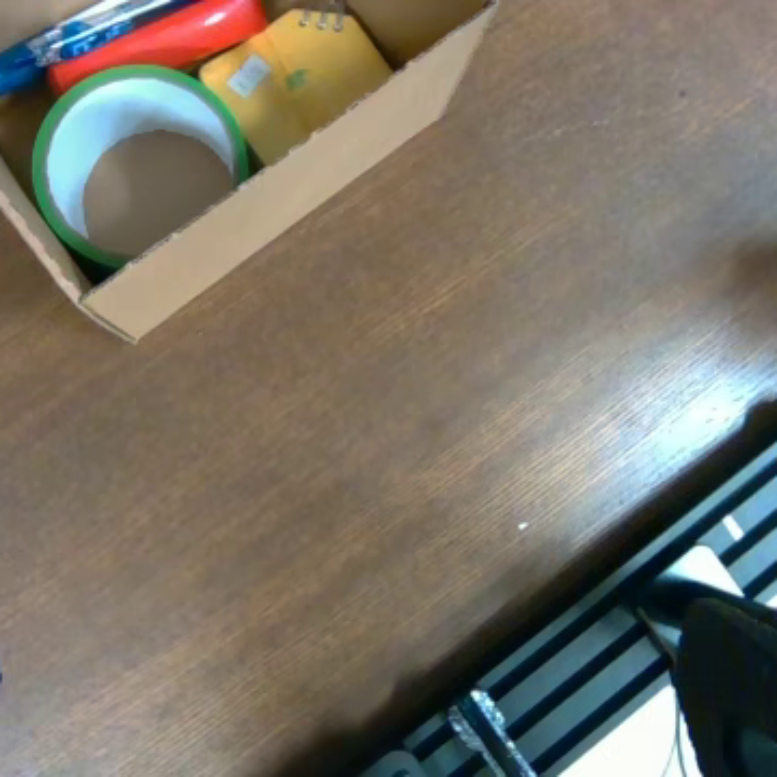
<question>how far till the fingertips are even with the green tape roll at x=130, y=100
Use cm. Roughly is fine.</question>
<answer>around 27 cm</answer>
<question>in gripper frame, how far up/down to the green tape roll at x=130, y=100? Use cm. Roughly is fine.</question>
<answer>up: 5 cm</answer>
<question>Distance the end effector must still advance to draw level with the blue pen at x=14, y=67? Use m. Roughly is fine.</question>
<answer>around 0.27 m</answer>
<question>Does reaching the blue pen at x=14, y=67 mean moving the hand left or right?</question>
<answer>left</answer>
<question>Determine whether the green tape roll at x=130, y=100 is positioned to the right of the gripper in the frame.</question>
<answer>no</answer>
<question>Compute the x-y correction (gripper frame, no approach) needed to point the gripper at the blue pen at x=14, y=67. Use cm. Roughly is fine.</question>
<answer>left: 15 cm and up: 6 cm</answer>
